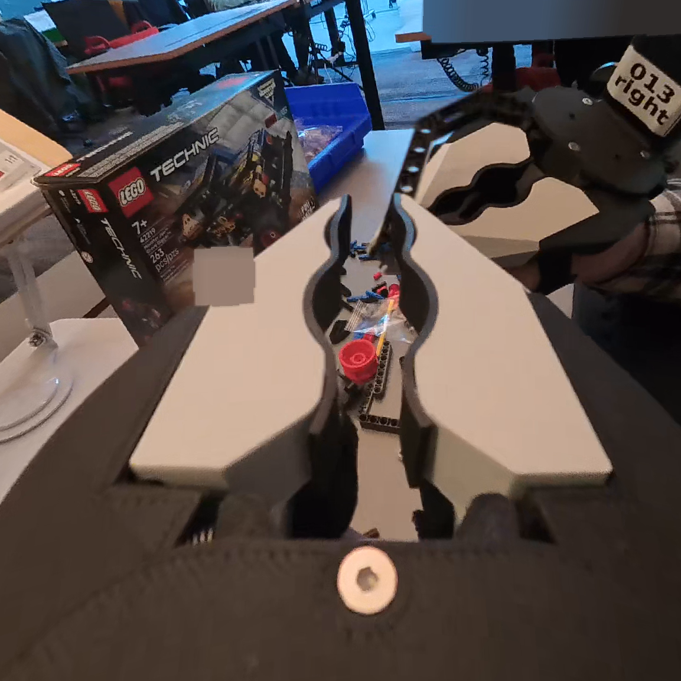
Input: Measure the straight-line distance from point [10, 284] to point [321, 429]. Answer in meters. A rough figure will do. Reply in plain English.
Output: Measured in 3D, the distance from point [10, 284] to point [321, 429] is 2.66 metres.
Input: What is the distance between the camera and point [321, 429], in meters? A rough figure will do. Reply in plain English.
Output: Seen from the camera, point [321, 429] lies at a depth of 0.08 metres.
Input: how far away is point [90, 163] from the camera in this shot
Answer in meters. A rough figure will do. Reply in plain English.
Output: The z-distance from the camera to point [90, 163] is 0.36 metres.
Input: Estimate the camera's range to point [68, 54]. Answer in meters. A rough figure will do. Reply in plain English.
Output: Measured from the camera, point [68, 54] is 3.59 metres away.
